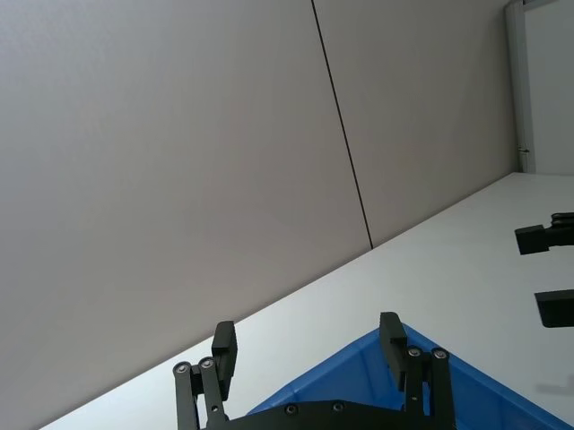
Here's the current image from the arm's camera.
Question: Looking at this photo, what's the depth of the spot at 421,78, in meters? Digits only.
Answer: 0.640

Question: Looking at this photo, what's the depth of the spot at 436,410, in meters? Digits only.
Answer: 0.130

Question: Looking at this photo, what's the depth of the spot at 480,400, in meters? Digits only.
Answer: 0.264

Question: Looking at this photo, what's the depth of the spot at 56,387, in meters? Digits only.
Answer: 0.446

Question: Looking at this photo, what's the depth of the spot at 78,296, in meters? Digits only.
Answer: 0.444

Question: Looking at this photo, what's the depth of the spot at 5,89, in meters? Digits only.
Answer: 0.389

